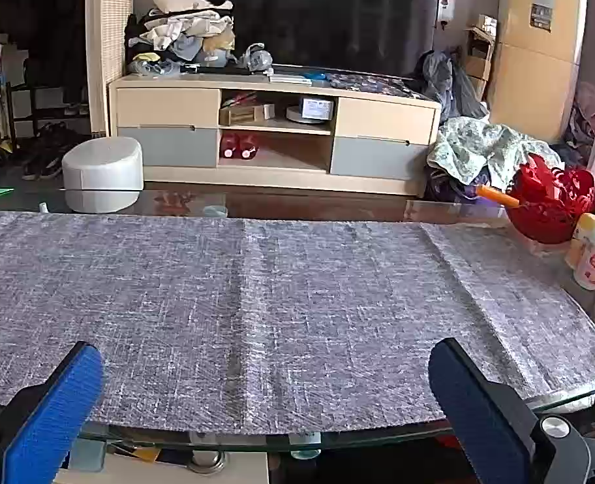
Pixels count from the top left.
Q1. Looking at this photo, would you say point (469, 275) is nearer to the camera than point (321, 155)? Yes or no?
A1. yes

Q2. Find the TV cabinet and give the pixel.
A2. (274, 130)

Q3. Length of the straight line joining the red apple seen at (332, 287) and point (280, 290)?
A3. not visible

